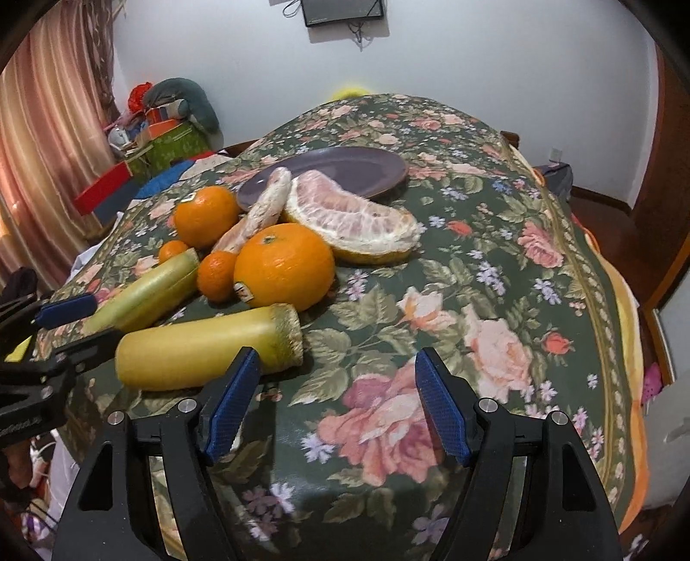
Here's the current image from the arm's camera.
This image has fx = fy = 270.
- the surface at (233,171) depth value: 37.3cm.
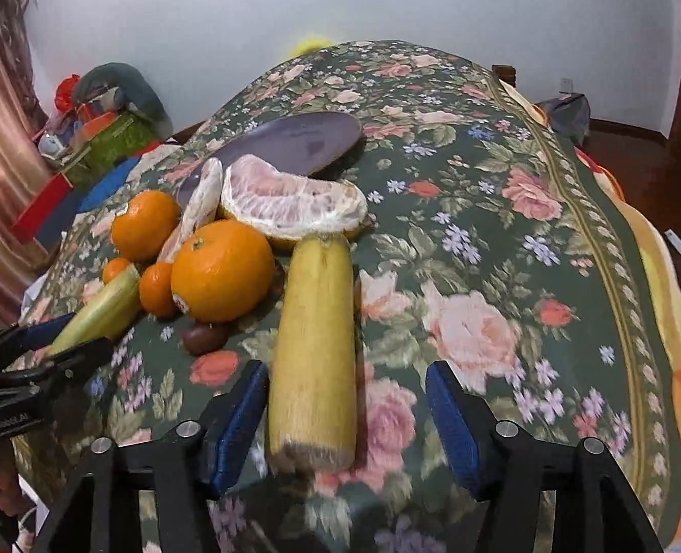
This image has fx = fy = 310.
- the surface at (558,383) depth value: 12.0cm.
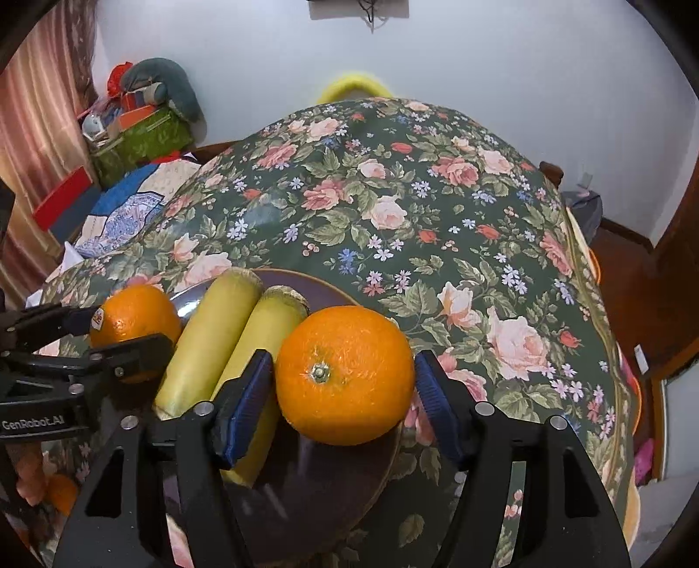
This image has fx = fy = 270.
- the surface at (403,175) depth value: 28.4cm.
